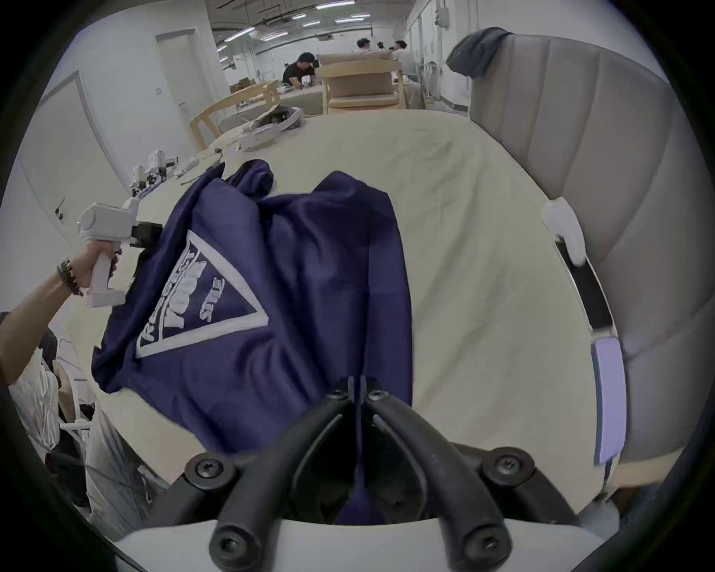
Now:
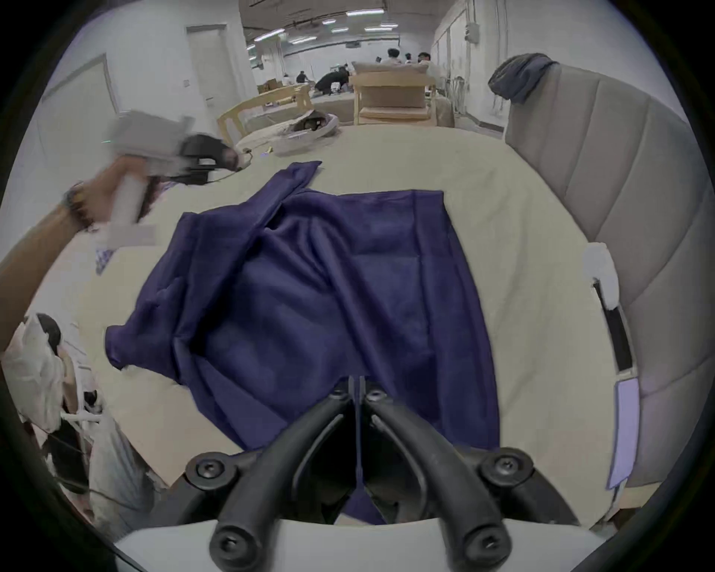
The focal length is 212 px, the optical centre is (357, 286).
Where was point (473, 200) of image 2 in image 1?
[426, 173]
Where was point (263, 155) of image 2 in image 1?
[233, 152]
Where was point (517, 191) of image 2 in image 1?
[475, 162]
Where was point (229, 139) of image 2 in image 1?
[202, 141]
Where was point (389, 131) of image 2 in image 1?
[351, 118]
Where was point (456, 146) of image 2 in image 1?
[416, 126]
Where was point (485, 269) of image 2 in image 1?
[432, 234]
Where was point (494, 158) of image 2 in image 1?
[455, 134]
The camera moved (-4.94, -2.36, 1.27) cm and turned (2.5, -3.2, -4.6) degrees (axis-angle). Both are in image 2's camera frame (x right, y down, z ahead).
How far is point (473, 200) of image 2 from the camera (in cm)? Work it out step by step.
Same point in image 1: (426, 173)
Lens distortion: too large to triangulate
Depth by eye ≈ 31.8 cm
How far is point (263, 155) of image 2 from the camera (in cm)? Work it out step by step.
Same point in image 1: (233, 152)
Lens distortion: too large to triangulate
Depth by eye ≈ 62.0 cm
